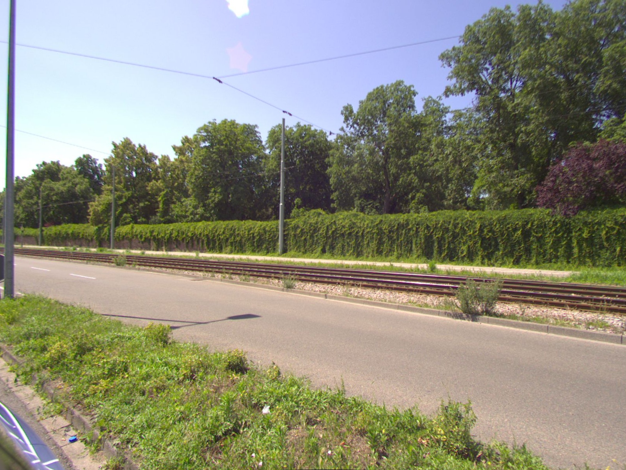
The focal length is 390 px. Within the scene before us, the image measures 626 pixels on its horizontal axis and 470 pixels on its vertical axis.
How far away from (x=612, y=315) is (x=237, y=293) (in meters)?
9.10

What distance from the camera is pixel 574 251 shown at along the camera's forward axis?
17609mm

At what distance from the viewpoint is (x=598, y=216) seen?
16978mm

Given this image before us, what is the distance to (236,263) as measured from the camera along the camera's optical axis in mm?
25848

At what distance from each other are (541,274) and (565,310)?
22.6 ft

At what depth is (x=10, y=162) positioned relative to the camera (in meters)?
8.61

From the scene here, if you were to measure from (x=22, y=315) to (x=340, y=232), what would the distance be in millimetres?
21009

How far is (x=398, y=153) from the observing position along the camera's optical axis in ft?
104

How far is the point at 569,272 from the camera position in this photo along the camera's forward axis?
1645 cm

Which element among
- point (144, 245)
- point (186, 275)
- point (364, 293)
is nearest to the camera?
point (364, 293)

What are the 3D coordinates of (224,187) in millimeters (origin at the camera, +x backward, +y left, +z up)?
(-41400, 9257, 4848)

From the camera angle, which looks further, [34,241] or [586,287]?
[34,241]

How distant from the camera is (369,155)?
103ft

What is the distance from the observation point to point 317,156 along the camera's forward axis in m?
41.5

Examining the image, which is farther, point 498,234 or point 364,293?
point 498,234

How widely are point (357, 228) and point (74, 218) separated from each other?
69612mm

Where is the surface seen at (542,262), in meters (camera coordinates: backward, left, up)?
(-18.37, -11.05, -1.27)

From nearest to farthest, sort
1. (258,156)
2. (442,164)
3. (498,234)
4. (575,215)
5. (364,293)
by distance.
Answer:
(364,293)
(575,215)
(498,234)
(442,164)
(258,156)

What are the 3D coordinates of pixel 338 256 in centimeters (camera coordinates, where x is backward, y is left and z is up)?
(-2667, -177, -143)

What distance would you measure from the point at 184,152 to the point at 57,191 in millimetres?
32956

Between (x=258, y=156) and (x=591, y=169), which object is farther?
(x=258, y=156)

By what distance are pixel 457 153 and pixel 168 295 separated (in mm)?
23307

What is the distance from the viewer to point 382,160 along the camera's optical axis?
3461cm
